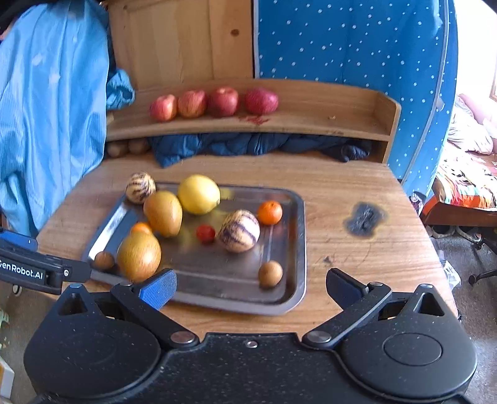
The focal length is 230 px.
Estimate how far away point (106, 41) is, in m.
0.376
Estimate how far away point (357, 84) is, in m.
0.435
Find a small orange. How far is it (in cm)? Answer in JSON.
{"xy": [270, 212], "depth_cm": 31.1}
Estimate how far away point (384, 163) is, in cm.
43.8
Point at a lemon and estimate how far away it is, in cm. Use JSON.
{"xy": [199, 195], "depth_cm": 31.2}
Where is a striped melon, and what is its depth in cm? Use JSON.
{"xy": [239, 235], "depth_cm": 26.3}
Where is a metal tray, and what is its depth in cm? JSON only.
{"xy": [216, 278], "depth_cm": 26.7}
